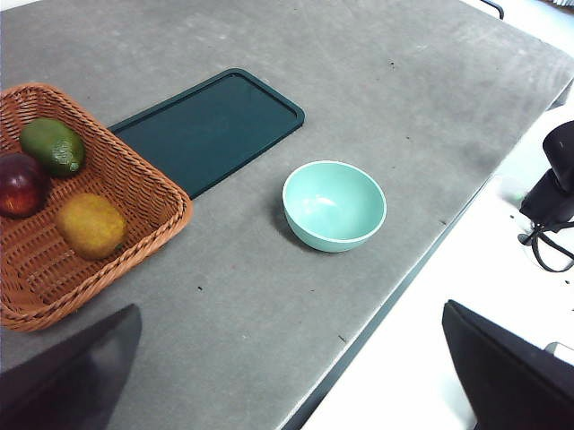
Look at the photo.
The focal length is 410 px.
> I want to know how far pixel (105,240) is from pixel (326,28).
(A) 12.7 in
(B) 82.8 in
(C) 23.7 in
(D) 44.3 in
(C) 23.7 in
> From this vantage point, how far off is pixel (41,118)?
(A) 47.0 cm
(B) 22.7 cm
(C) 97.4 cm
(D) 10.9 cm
(A) 47.0 cm
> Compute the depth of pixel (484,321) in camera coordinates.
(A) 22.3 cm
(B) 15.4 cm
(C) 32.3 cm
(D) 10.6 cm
(D) 10.6 cm
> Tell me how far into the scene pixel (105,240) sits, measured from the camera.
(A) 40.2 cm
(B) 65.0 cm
(A) 40.2 cm
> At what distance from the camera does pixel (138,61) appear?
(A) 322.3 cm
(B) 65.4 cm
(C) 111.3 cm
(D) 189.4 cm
(B) 65.4 cm
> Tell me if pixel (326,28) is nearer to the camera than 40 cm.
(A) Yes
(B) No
(B) No
